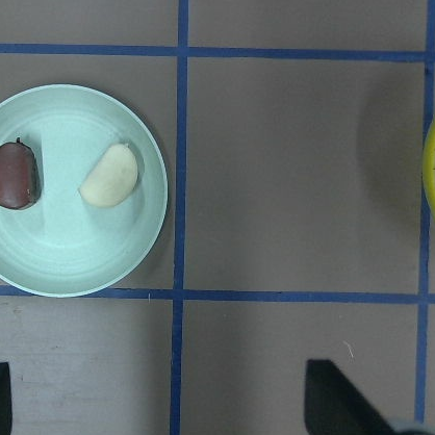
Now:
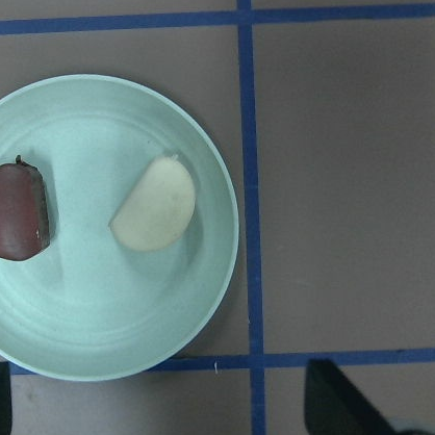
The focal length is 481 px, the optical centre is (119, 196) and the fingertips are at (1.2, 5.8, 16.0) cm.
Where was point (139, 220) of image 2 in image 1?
[98, 185]
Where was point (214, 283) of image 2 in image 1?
[149, 235]
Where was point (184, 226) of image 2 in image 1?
[129, 191]
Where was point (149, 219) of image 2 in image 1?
[105, 184]
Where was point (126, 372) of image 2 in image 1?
[84, 291]
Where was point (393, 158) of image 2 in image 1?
[282, 157]
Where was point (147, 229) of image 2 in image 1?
[103, 191]
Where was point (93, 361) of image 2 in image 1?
[61, 285]
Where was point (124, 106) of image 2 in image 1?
[94, 108]
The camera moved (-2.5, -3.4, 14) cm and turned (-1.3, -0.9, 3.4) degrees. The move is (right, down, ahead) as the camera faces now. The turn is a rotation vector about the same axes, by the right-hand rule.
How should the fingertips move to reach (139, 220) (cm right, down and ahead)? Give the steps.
In image 1: (98, 185)
Lens distortion: small
Corrected for the turn = (98, 185) rotated by (1.3, 0.9, -3.4) degrees = (105, 175)
Parallax in y = 175 - 220 = -45 px
Pixels from centre = 175 - 196 = -21 px
Depth = (focal length * move down - pixels from centre * move ahead) / parallax = (481 * (-3.4) - (-21) * 14) / (-45) = (-1635.4 - (-294)) / (-45) = -1341.4 / (-45) = 29.8 cm
Right of the camera = (x - centre x) * depth / focal length = (139 - 119) * 29.8 / 481 = 1.2 cm
Down from the camera = (y - centre y) * depth / focal length = (220 - 196) * 29.8 / 481 = 1.5 cm
From the fingertips = (right, down, depth) - fingertips = (1.2, 1.5, 29.8) - (1.2, 5.8, 16.0) = (0.0, -4.3, 13.8) cm
Would the fingertips close on that exact spot? no
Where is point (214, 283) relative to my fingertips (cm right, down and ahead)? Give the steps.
In image 1: (149, 235)
Lens distortion: small
Corrected for the turn = (149, 235) rotated by (1.3, 0.9, -3.4) degrees = (158, 222)
Parallax in y = 222 - 283 = -61 px
Pixels from centre = 222 - 196 = 26 px
Depth = (focal length * move down - pixels from centre * move ahead) / parallax = (481 * (-3.4) - 26 * 14) / (-61) = (-1635.4 - 364) / (-61) = -1999.4 / (-61) = 32.8 cm
Right of the camera = (x - centre x) * depth / focal length = (214 - 119) * 32.8 / 481 = 6.5 cm
Down from the camera = (y - centre y) * depth / focal length = (283 - 196) * 32.8 / 481 = 5.9 cm
From the fingertips = (right, down, depth) - fingertips = (6.5, 5.9, 32.8) - (1.2, 5.8, 16.0) = (5.3, 0.1, 16.8) cm
Would the fingertips close on that exact spot? no
